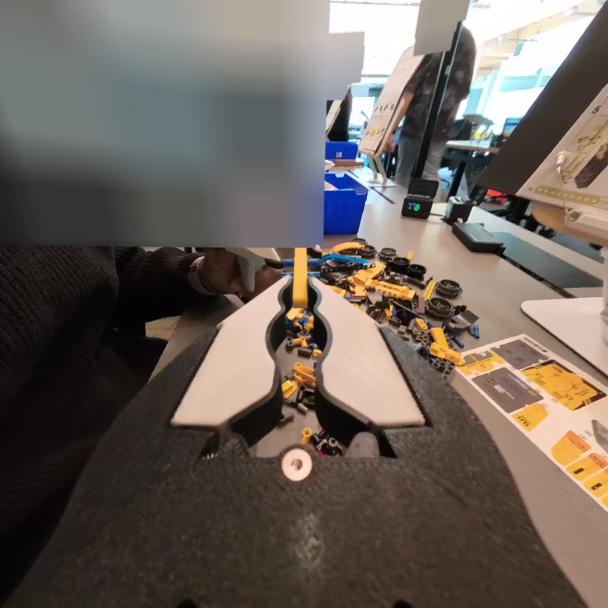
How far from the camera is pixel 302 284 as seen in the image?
14.3 cm

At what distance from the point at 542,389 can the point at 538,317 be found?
0.14m

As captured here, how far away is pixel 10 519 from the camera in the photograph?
17.7 centimetres

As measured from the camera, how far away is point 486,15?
4.43 m

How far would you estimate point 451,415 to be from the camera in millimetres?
66

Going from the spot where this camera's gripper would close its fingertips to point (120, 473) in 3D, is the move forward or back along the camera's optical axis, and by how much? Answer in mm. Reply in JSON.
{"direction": "back", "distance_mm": 98}

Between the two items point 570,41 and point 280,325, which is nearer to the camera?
point 280,325

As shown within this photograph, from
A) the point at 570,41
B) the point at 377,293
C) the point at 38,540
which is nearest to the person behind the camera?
the point at 38,540

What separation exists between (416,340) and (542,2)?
24.002 ft

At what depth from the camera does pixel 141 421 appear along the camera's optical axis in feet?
0.21

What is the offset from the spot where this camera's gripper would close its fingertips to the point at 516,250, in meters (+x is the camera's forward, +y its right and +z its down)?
(0.386, 0.448, -0.098)

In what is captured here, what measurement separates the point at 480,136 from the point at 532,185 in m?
4.50

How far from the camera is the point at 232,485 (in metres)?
0.05

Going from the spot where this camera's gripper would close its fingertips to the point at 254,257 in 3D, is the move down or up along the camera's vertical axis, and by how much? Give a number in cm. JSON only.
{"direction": "up", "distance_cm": 1.9}

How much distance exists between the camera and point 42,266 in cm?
20.9

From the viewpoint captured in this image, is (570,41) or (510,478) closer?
(510,478)

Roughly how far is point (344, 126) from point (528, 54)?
181.36 inches

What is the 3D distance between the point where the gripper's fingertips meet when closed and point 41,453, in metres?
0.25

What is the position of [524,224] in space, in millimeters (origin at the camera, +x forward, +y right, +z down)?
(2289, 1976, -715)

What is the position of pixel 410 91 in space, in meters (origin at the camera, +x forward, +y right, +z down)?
(1.913, 0.799, -1.595)

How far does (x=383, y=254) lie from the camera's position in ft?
1.63

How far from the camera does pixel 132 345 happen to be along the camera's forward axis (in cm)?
38.5

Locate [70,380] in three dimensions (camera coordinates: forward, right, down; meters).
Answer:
(0.238, -0.218, 0.072)

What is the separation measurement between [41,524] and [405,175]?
9.130 ft

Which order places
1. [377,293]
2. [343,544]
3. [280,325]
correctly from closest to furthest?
[343,544]
[280,325]
[377,293]

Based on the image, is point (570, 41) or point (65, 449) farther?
point (570, 41)
